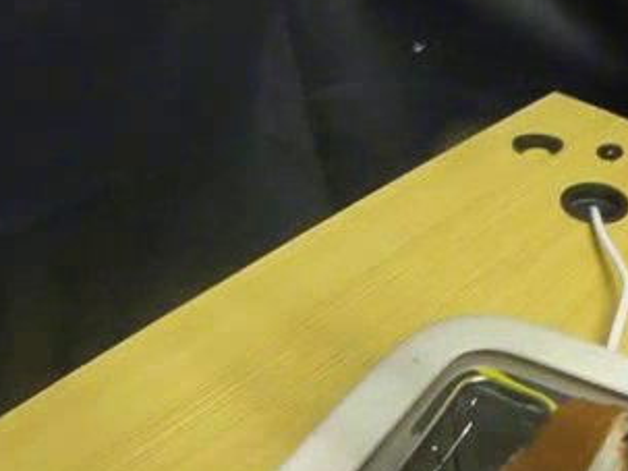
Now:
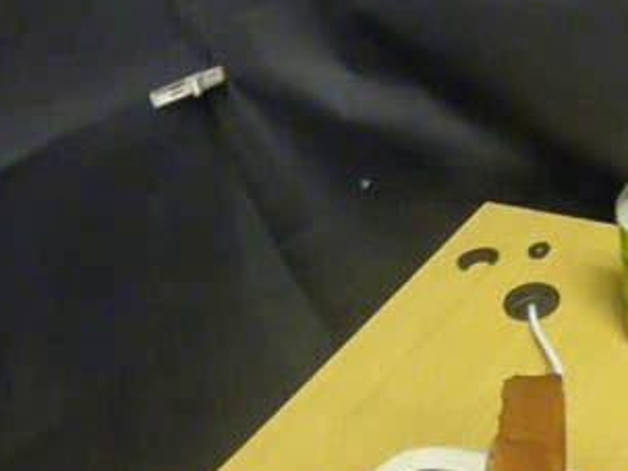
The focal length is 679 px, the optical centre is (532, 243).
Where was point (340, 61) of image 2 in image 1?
out of view
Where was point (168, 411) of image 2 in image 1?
[121, 259]
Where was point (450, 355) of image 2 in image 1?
[485, 243]
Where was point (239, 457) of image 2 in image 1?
[186, 317]
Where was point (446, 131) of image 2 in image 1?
[532, 8]
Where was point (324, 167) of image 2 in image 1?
[381, 22]
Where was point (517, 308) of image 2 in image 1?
[576, 206]
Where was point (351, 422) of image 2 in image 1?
[339, 301]
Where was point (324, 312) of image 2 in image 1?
[331, 175]
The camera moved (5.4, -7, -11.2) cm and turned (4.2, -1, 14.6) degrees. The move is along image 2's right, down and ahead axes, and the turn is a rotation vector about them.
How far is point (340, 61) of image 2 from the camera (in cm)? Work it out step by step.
In image 1: out of view, so can't triangulate
Depth by eye ~ 77.5 cm
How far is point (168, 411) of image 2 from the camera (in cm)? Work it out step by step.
In image 1: (121, 259)
Lens distortion: too large to triangulate
Depth by eye ~ 76.8 cm
